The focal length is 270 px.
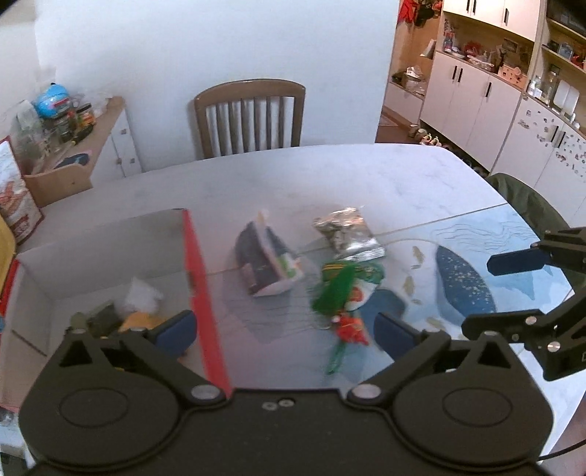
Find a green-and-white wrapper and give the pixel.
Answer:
(364, 292)

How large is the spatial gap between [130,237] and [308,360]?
0.838 ft

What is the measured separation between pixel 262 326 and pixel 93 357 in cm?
26.8

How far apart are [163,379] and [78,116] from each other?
2.979 feet

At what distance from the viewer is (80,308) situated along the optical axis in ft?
0.997

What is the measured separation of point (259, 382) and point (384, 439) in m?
0.266

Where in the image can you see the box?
(196,293)

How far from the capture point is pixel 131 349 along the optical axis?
75 millimetres

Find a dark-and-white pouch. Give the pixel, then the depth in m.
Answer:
[267,262], 0.330 m

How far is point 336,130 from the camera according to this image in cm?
117.0

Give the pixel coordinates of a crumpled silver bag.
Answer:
[346,233]

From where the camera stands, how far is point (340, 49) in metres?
0.877

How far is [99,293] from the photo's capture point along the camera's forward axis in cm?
32.3

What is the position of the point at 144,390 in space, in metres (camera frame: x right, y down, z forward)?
(-0.037, 0.035, 0.055)

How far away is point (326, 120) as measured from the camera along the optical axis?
3.698 ft

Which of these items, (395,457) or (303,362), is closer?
(395,457)

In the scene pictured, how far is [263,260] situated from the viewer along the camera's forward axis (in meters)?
0.335

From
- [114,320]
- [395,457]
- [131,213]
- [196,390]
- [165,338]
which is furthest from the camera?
[131,213]

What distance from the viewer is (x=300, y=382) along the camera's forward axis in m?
0.282

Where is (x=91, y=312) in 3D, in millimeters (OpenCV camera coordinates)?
(-278, 84, 304)

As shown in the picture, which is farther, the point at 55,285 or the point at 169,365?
the point at 55,285

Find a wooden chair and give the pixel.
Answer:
(251, 117)
